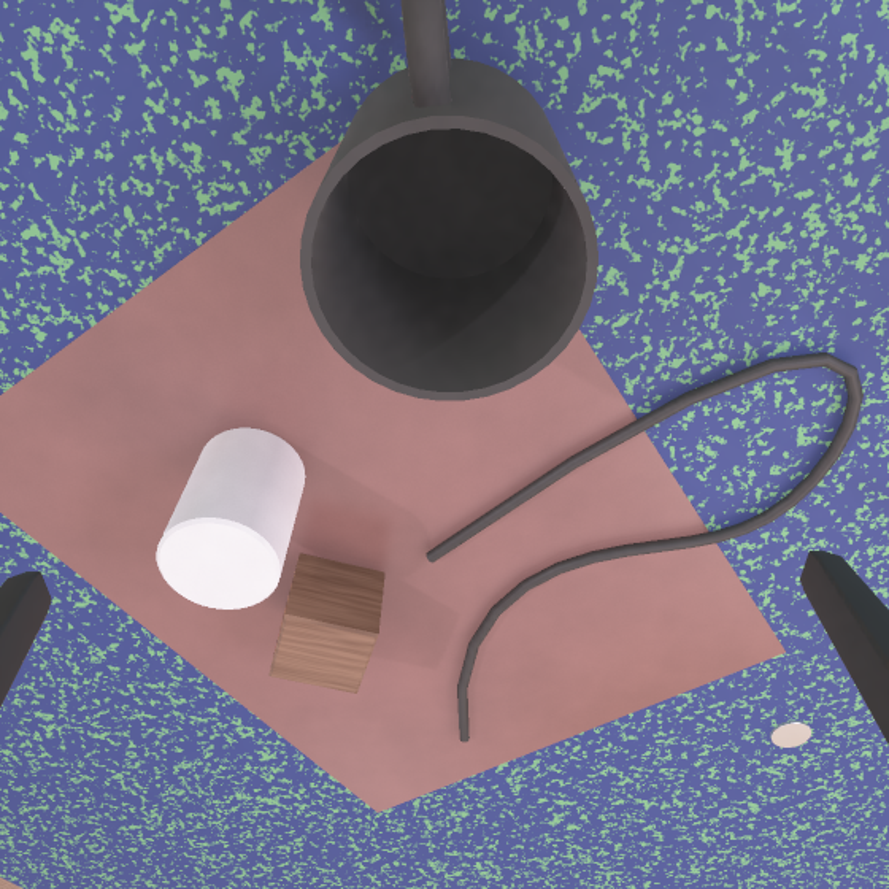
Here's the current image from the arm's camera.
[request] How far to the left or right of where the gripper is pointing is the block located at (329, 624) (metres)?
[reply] Left: 0.044 m.
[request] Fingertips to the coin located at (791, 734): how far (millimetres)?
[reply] ~439 mm.
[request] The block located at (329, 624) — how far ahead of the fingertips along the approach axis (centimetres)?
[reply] ~17.6 cm.
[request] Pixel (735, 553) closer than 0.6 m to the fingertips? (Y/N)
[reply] Y.
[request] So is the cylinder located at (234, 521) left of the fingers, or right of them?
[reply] Left.
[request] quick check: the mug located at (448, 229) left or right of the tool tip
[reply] Right.
